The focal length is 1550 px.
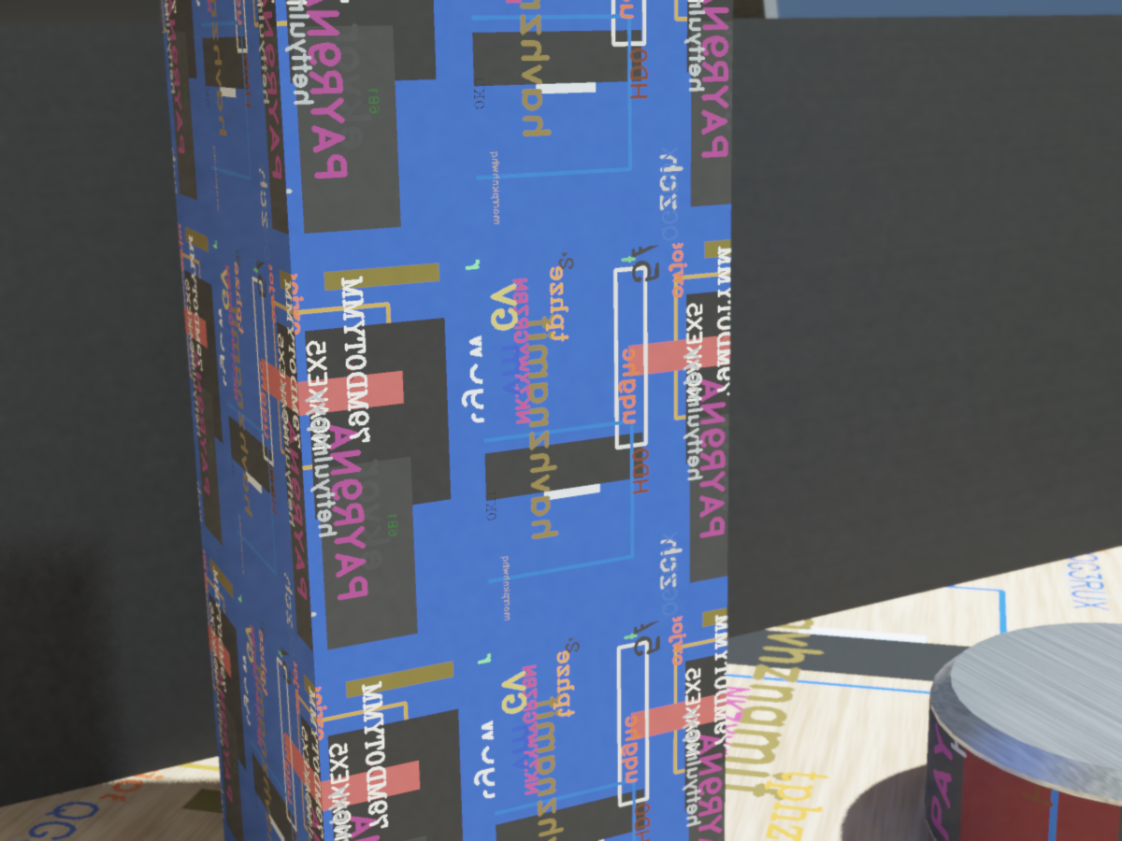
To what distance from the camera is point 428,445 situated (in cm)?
24.2

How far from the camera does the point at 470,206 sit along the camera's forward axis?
23.7 centimetres

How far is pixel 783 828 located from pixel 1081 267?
22.6 cm

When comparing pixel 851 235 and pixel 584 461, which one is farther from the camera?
pixel 851 235

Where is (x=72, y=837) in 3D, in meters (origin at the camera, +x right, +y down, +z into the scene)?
(-0.105, 0.090, 0.335)

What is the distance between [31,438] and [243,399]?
0.309 feet

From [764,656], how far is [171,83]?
22.8 cm

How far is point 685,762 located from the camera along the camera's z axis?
27.7 centimetres

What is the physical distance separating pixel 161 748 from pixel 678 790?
0.144m

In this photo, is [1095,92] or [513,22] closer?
[513,22]

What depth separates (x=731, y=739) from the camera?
0.376m

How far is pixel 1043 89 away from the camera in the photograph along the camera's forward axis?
17.89 inches

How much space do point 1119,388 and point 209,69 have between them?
339 millimetres

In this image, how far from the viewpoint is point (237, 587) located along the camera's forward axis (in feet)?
0.936

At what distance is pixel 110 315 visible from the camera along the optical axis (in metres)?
0.338

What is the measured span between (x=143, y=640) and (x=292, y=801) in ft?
0.343

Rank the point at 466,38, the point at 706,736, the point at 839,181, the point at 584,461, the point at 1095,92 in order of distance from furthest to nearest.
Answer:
the point at 1095,92, the point at 839,181, the point at 706,736, the point at 584,461, the point at 466,38

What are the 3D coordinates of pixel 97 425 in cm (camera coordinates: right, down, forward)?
(-10.2, 0.1, 34.2)

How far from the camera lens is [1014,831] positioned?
0.962 ft

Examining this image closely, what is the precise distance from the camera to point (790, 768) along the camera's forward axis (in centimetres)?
36.1

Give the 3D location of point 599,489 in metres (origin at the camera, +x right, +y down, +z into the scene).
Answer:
(0.006, 0.011, 0.257)

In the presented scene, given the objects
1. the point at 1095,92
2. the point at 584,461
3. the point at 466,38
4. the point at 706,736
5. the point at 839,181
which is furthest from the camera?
the point at 1095,92

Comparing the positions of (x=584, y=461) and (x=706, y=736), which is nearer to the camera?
(x=584, y=461)
